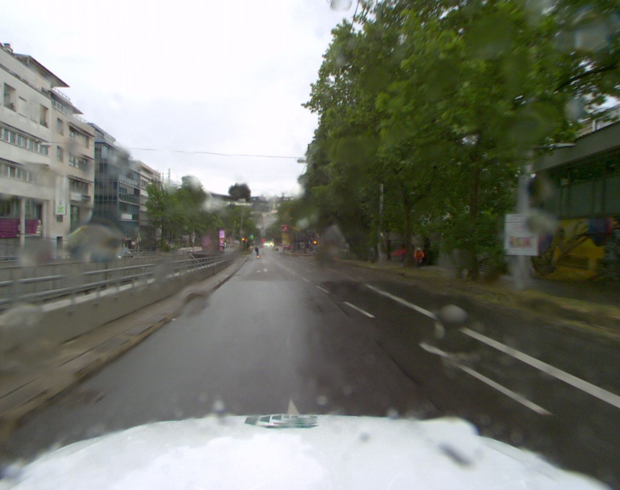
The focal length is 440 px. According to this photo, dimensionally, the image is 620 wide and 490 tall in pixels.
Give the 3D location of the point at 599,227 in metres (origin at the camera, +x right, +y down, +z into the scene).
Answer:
(11.64, -0.68, 19.12)

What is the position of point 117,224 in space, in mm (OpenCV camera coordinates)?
(-31678, -3264, 69596)

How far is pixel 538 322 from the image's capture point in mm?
9627

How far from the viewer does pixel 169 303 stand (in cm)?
1123

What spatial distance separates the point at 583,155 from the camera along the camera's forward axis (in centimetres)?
2006

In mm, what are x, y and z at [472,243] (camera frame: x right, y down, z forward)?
(5592, -56, 16027)

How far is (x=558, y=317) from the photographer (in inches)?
371

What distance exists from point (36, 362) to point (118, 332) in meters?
2.04

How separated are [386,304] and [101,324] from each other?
7.58 meters

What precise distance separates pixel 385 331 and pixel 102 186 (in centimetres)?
7111

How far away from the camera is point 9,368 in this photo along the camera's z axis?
15.7ft

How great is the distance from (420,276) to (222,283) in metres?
9.07

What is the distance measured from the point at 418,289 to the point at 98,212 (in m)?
65.1

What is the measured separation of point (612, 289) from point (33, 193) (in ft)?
149

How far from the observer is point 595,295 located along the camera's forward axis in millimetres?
13944

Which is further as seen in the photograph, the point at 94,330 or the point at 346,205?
the point at 346,205

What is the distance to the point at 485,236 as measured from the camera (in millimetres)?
14887

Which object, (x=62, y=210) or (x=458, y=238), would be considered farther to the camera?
(x=62, y=210)

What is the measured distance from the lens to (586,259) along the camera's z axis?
791 inches

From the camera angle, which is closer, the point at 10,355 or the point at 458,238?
the point at 10,355

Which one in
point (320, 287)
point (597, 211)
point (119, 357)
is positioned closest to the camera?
point (119, 357)

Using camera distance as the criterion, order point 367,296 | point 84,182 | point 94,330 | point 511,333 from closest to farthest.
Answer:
point 94,330 → point 511,333 → point 367,296 → point 84,182

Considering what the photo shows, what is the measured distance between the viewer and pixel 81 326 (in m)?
6.93
